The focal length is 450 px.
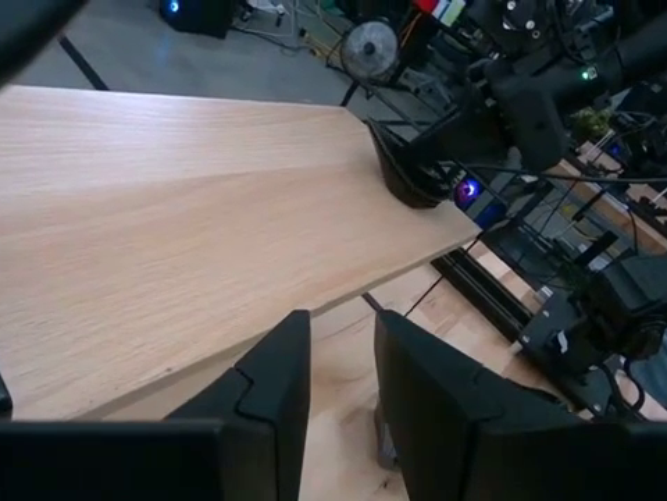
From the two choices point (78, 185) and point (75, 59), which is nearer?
point (78, 185)

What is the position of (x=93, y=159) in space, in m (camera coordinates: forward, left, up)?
(0.244, 0.135, 0.051)

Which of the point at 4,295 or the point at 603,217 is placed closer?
the point at 4,295

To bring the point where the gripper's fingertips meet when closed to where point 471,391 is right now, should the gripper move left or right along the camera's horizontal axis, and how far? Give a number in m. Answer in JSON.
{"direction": "right", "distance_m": 0.017}

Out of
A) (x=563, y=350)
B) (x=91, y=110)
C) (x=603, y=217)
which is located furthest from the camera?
(x=603, y=217)

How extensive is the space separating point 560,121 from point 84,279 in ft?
1.067

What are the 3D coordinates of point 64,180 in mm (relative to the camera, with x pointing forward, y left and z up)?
(222, 138, 36)

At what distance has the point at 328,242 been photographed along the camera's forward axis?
0.967 ft

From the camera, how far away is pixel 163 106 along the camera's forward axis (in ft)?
1.037

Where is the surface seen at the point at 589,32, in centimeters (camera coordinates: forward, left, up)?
(33.3, -18.3, 15.5)

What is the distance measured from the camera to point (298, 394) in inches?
2.91

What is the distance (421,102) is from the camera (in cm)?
483.6

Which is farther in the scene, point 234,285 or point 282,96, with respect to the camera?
point 282,96

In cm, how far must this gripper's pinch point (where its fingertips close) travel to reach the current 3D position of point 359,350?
36.5

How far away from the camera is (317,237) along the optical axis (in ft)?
0.961

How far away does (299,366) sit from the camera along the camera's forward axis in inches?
3.00

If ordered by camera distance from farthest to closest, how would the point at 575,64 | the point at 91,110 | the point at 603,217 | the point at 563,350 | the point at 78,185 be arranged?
1. the point at 603,217
2. the point at 563,350
3. the point at 575,64
4. the point at 91,110
5. the point at 78,185

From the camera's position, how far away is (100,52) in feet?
8.251

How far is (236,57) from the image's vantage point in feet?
11.480

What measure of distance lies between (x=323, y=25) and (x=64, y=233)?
5.324 m

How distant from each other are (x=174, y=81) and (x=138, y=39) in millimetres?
507

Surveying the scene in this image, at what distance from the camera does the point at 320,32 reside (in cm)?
474.0

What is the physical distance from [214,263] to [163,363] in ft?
0.229

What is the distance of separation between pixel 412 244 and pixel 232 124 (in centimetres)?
16.6

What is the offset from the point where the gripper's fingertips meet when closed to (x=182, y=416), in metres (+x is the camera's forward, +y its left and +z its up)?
(-0.052, 0.023, -0.002)

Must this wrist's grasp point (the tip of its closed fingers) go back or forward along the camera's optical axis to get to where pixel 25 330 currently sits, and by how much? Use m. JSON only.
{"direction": "forward", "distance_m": 0.048}

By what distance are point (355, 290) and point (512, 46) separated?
223 millimetres
